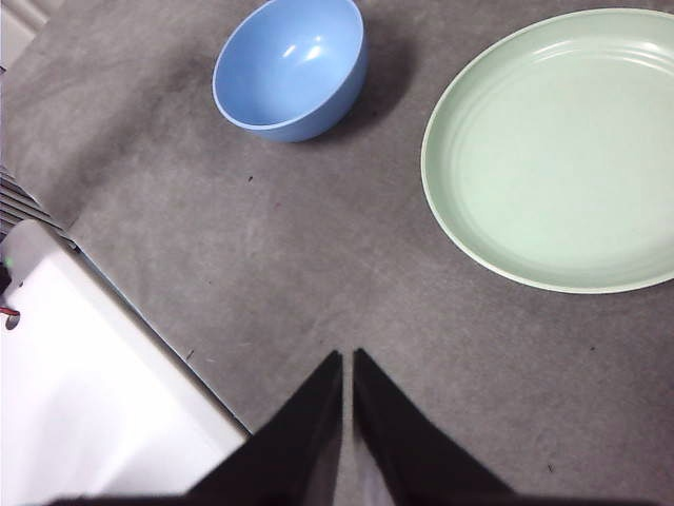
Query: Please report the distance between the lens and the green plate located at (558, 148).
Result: Approximately 0.329m.
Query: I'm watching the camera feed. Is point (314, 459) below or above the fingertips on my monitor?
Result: Below.
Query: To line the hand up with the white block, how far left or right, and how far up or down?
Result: Left by 0.212m / down by 0.186m.
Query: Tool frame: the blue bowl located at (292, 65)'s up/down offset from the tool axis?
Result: Up by 0.073m.
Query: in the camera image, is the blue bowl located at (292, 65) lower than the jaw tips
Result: No.
